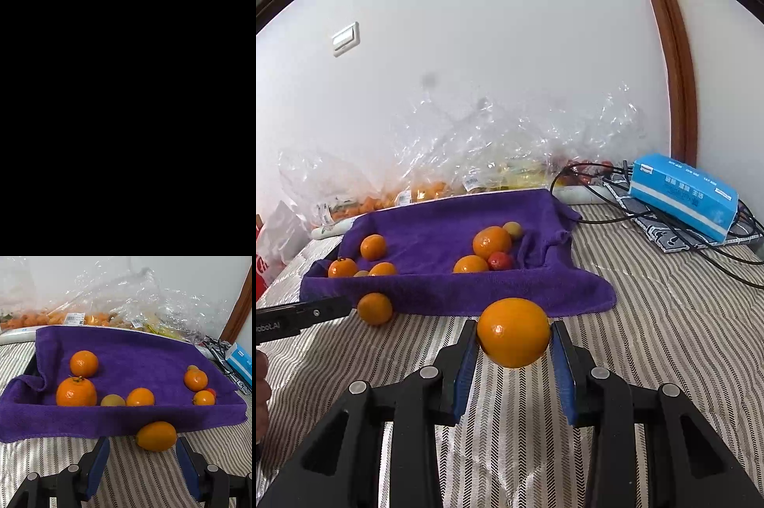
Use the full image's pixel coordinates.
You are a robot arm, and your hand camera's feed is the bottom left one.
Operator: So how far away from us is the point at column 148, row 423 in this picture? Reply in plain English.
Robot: The depth of the point at column 148, row 423 is 14.6 centimetres.
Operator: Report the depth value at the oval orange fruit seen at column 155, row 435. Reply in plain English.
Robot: Seen from the camera, the oval orange fruit seen at column 155, row 435 lies at a depth of 13.3 centimetres.
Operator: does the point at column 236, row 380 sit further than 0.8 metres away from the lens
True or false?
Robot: false
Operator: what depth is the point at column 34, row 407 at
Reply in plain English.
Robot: In this image, the depth of the point at column 34, row 407 is roughly 11.3 centimetres.
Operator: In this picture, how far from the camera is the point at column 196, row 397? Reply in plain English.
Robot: The point at column 196, row 397 appears at a camera distance of 19.9 centimetres.
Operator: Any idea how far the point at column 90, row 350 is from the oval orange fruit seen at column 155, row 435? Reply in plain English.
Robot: From the point at column 90, row 350 to the oval orange fruit seen at column 155, row 435 it is 19.8 centimetres.
